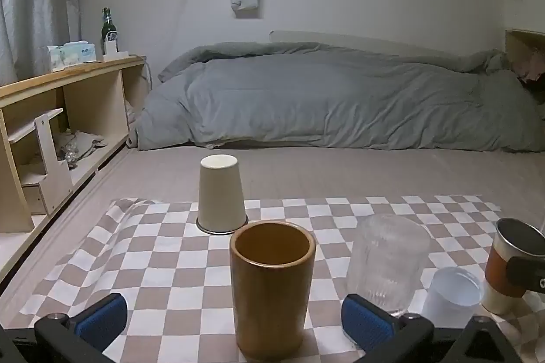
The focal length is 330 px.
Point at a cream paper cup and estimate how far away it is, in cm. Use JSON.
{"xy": [221, 193], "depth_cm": 48.0}
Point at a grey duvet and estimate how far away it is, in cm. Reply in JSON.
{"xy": [344, 99], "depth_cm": 108.2}
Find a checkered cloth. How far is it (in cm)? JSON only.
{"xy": [165, 264], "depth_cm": 43.5}
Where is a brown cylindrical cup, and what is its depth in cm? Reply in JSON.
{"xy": [271, 288], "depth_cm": 25.0}
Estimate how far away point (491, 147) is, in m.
1.056
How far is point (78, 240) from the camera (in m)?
0.574
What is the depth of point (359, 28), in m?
1.251
